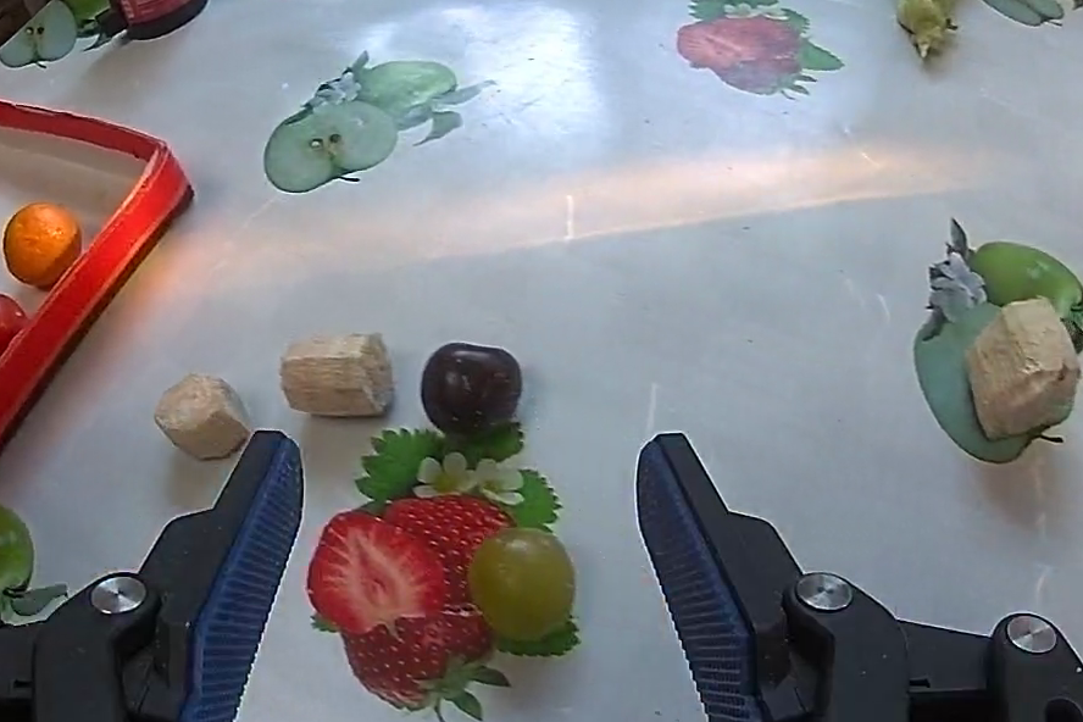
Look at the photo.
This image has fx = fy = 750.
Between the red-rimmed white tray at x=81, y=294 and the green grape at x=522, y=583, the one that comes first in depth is the green grape.
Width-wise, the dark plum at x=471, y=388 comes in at 27 mm.
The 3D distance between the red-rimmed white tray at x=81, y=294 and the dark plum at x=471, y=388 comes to 154 mm.
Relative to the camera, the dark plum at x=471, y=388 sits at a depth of 199 mm.
